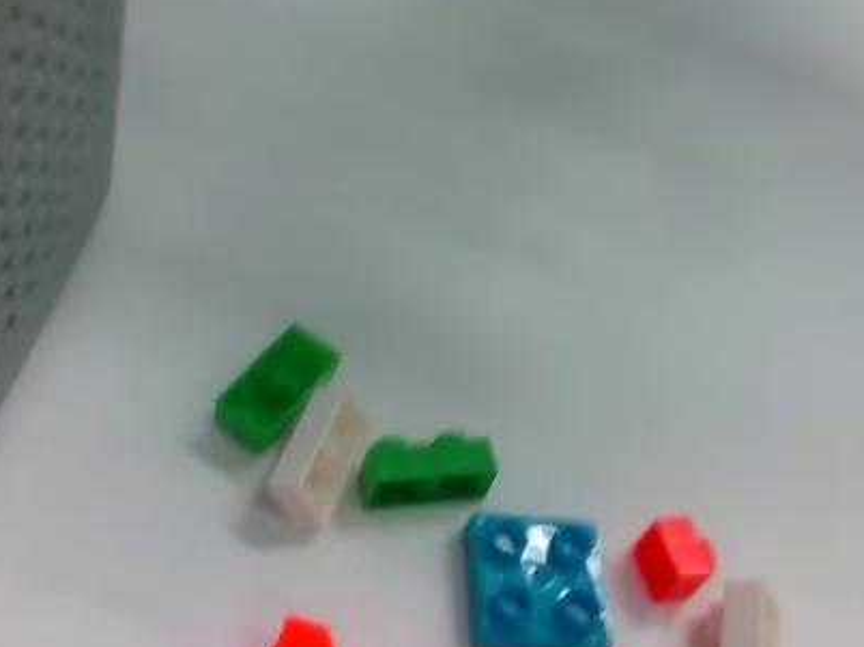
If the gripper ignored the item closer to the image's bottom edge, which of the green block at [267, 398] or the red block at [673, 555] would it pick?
The green block.
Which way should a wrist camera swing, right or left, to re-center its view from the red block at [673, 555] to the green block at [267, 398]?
Left.
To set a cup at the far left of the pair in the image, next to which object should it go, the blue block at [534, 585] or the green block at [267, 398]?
The green block.
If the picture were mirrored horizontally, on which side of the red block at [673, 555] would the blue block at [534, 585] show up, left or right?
Right.
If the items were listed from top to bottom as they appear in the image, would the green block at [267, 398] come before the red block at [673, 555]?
Yes.
